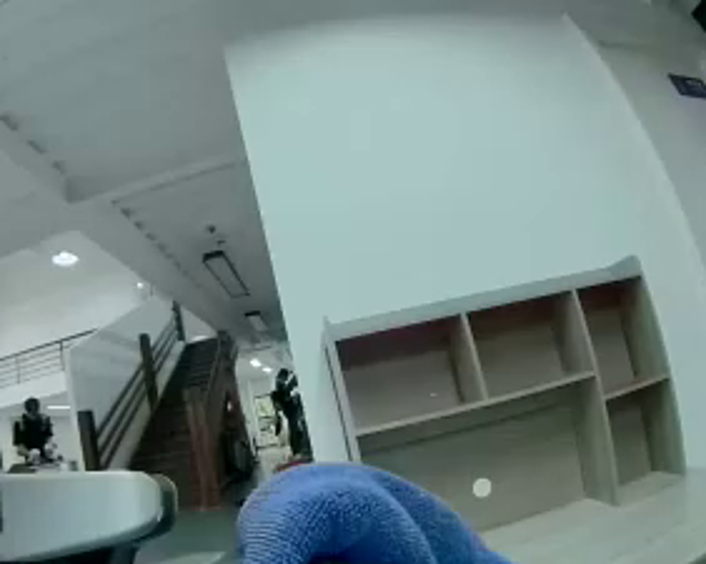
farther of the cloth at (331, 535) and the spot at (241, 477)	the spot at (241, 477)
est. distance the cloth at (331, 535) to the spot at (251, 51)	5 ft
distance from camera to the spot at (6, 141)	5 ft
